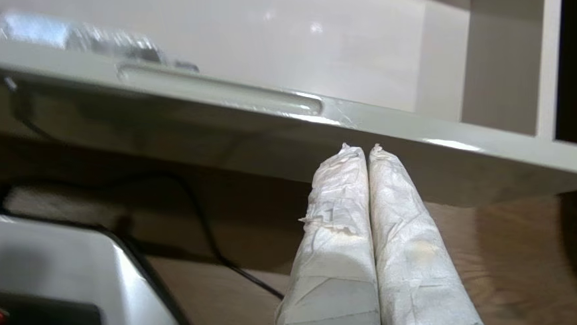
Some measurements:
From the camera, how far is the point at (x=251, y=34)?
47.4 centimeters
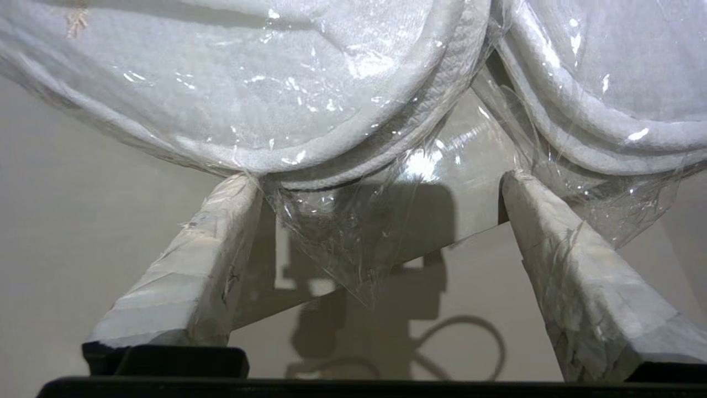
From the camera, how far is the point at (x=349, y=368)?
33.0 centimeters
